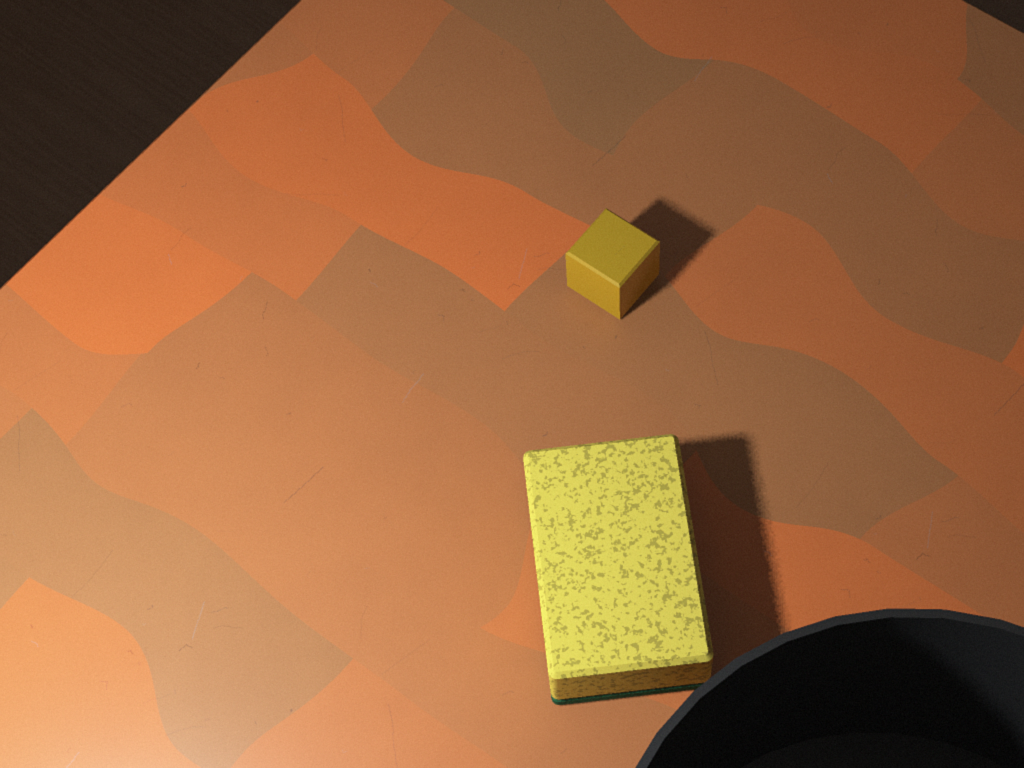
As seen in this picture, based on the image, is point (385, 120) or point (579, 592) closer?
point (579, 592)

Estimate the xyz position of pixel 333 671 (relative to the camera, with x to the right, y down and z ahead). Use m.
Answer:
(-0.068, 0.110, 0.707)

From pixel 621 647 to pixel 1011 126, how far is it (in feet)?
1.004

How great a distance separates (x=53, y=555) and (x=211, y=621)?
0.072m

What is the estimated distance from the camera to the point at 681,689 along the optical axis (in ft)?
2.274

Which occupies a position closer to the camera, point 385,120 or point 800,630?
point 800,630

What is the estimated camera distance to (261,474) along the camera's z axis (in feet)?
2.454

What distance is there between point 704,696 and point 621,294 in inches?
8.79

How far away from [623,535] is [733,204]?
17.8 centimetres

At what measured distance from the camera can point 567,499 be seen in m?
0.699

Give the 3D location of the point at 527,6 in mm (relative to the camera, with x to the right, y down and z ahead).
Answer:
(7, -174, 853)

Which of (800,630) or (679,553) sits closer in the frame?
(800,630)

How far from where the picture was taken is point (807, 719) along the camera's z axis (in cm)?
65.9

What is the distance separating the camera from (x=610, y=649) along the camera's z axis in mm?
670

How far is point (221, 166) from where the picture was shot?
2.691 ft

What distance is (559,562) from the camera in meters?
0.687

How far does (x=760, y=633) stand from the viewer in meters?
0.705
